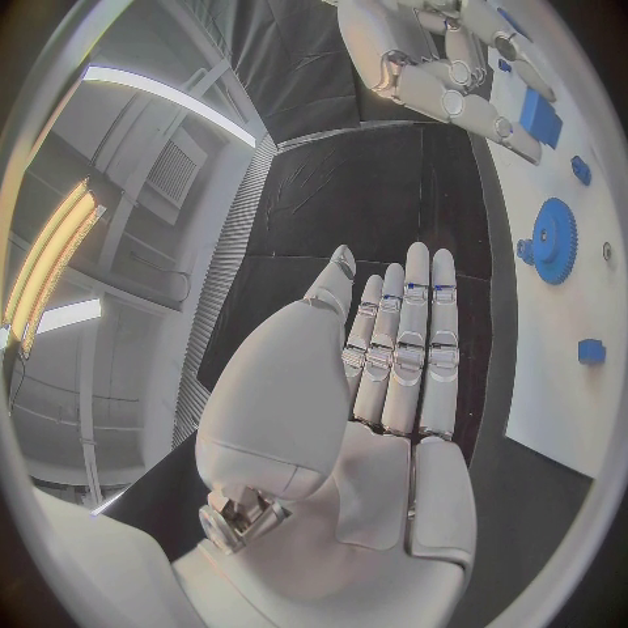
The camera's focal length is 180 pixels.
pixel [276, 216] depth (from camera) - 1014 mm.
pixel [300, 165] depth (from camera) - 1021 mm.
pixel [226, 153] depth (from camera) - 1603 mm.
pixel [465, 339] depth (from camera) - 502 mm.
